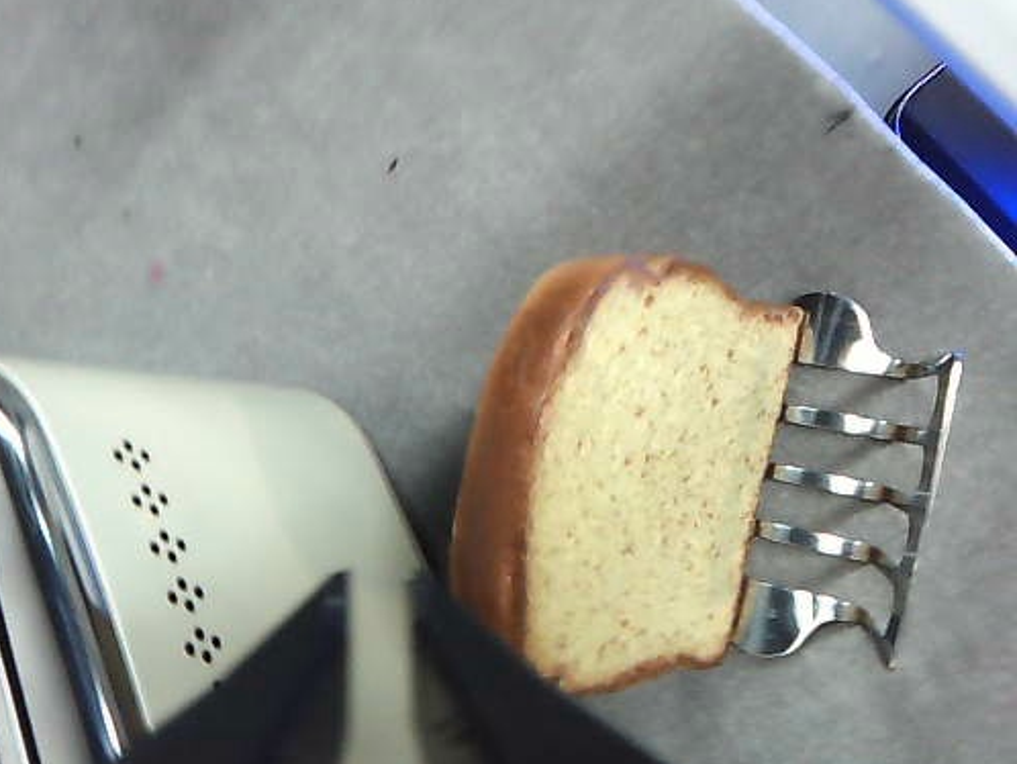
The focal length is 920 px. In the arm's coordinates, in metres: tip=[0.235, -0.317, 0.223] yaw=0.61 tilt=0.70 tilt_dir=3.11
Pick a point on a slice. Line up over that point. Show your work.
Slice: at (623, 427)
Spot straight below the gripper: (662, 531)
Gap right in the picture ≈ -0.001 m
Gap up in the picture ≈ 0.026 m
Picture right, in the arm's axes = (cos(yaw), sin(yaw)) = (cos(0.61), sin(0.61)) = (0.820, 0.573)
Picture up, in the arm's axes = (-sin(yaw), cos(yaw)) = (-0.573, 0.820)
Move = gap right * picture right + gap up * picture up = -0.001 * (0.820, 0.573) + 0.026 * (-0.573, 0.820) = (-0.016, 0.021) m
Target = tip + move = (0.235, -0.317) + (-0.016, 0.021) = (0.219, -0.296) m
Length of the move = sqrt((-0.016)^2 + 0.021^2) = 0.026 m
Lined up before moving (within 0.02 m)? 0.026 >= 0.02, so no
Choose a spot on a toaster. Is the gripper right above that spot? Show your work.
Toaster: at (3, 560)
Spot straight below the gripper: (662, 531)
Gap right in the picture ≈ -0.121 m
Gap up in the picture ≈ -0.004 m
Picture right, in the arm's axes = (cos(yaw), sin(yaw)) = (cos(0.61), sin(0.61)) = (0.820, 0.573)
Picture up, in the arm's axes = (-sin(yaw), cos(yaw)) = (-0.573, 0.820)
Move = gap right * picture right + gap up * picture up = -0.121 * (0.820, 0.573) + (-0.004) * (-0.573, 0.820) = (-0.097, -0.073) m
Target = tip + move = (0.235, -0.317) + (-0.097, -0.073) = (0.138, -0.390) m
Length of the move = sqrt((-0.097)^2 + (-0.073)^2) = 0.121 m
Lined up (within 0.02 m)? 0.121 >= 0.02, so no
